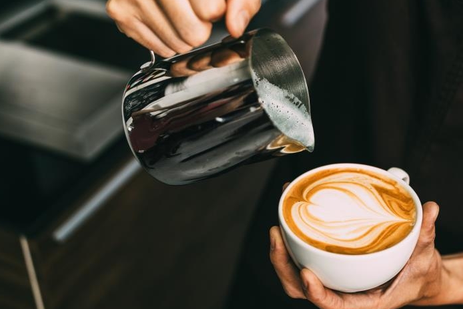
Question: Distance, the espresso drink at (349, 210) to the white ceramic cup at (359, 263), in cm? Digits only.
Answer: 6.4

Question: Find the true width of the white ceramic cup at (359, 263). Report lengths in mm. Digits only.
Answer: 88

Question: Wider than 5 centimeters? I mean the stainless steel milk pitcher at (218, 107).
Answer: Yep

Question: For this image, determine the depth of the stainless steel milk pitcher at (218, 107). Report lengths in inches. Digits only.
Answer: 21.1

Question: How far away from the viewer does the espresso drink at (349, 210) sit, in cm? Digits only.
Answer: 62.0

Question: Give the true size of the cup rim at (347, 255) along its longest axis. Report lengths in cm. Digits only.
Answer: 9.7

